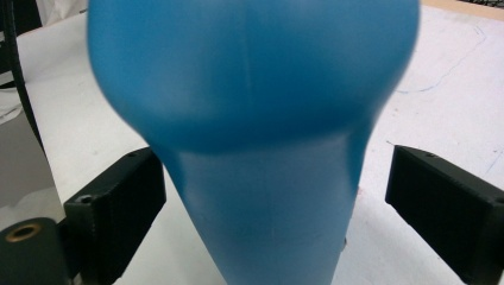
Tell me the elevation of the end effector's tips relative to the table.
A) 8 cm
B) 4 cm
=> A
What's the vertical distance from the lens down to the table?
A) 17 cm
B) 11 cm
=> A
